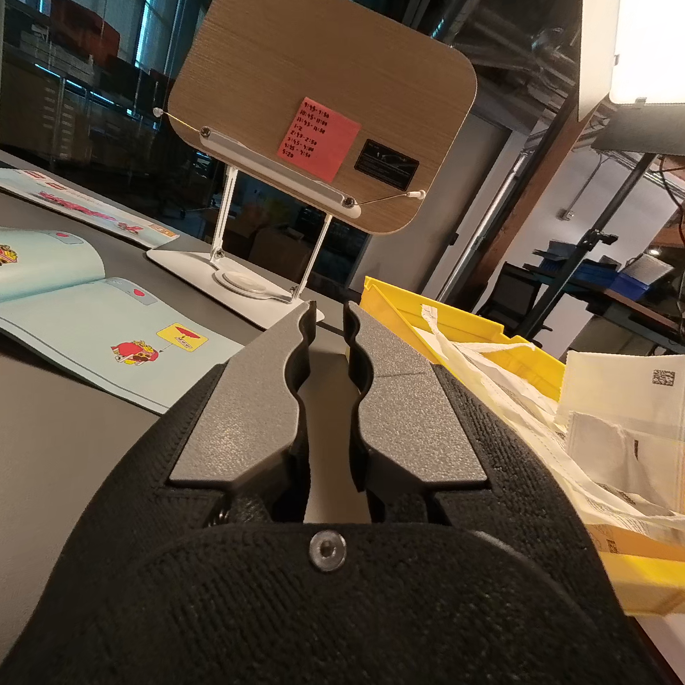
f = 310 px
further back: point (427, 363) or point (645, 212):
point (645, 212)
point (203, 233) observed depth (metres):
2.95
camera-nearest of point (478, 247) and point (512, 159):
point (478, 247)
closer one (point (616, 400), point (283, 207)):
point (616, 400)
